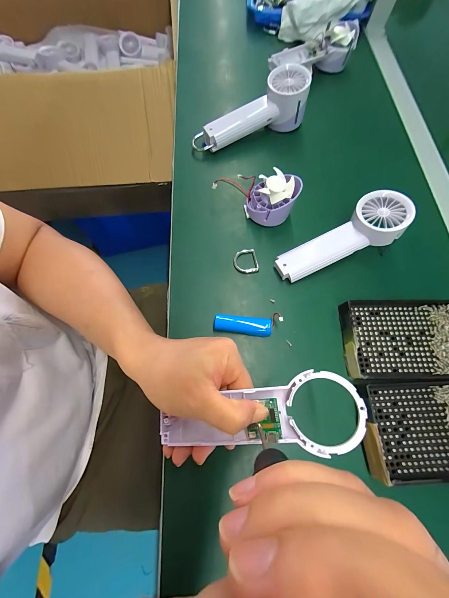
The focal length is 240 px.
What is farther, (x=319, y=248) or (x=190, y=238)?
(x=190, y=238)

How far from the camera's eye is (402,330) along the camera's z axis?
11.04 inches

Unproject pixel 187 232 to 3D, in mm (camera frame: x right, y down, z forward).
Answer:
(-61, -110, 400)

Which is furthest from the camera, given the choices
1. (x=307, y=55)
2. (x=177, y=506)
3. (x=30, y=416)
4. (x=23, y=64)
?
(x=23, y=64)

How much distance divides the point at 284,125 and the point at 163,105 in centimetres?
26.5

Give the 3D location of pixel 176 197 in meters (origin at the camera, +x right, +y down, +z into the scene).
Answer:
(-0.072, -0.153, 0.362)

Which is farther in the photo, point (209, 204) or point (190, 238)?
point (190, 238)

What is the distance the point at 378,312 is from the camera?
0.940ft

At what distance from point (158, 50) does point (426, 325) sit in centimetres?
100.9

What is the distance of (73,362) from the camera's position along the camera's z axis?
1.109ft

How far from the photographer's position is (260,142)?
395 mm

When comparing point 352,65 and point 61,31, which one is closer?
point 352,65

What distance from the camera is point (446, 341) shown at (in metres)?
0.27

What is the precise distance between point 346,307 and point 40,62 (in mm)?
1001

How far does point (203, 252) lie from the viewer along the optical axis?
0.42 m

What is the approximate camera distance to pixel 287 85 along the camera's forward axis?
35.6cm

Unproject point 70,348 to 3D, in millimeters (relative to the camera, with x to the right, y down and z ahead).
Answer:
(-216, 69, 337)

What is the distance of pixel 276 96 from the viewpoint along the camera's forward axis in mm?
356

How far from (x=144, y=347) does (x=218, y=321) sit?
0.296 ft

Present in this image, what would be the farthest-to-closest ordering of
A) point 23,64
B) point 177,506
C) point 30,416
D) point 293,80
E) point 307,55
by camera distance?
point 23,64 > point 307,55 > point 293,80 > point 30,416 > point 177,506

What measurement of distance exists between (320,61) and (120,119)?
0.38 m

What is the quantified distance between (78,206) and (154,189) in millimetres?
287

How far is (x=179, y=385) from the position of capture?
18.7 centimetres
